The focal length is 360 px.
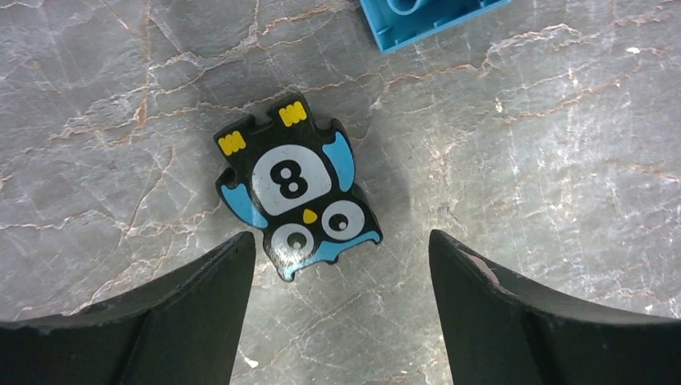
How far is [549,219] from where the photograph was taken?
0.172 m

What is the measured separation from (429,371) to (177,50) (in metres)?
0.205

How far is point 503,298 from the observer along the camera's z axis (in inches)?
3.12

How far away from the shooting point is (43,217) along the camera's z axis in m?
0.154

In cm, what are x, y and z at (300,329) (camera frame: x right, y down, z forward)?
(-2.1, 7.2, 18.5)

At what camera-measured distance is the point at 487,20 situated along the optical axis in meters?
0.139

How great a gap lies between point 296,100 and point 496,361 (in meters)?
0.101

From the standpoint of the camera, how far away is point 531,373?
0.066 metres

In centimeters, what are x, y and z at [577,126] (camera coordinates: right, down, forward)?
(10.6, -2.9, 15.7)

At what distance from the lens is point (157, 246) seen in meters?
0.163

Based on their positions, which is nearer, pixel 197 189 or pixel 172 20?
pixel 172 20

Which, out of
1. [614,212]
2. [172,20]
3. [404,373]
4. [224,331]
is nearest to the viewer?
[224,331]

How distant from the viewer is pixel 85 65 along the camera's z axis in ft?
0.441

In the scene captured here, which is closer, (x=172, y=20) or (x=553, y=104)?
(x=172, y=20)

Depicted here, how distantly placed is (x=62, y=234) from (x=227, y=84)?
0.332 feet

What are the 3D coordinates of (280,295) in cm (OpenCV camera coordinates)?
(-3.0, 5.1, 17.7)

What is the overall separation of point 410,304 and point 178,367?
129 mm

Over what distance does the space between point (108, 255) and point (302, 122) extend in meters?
0.112

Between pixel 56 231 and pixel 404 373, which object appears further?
pixel 404 373

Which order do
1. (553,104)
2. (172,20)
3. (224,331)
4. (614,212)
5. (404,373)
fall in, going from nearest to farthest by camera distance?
(224,331), (172,20), (553,104), (614,212), (404,373)

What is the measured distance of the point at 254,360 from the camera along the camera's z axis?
0.191m

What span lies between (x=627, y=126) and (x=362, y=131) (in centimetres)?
12.1

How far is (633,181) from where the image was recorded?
0.168 metres
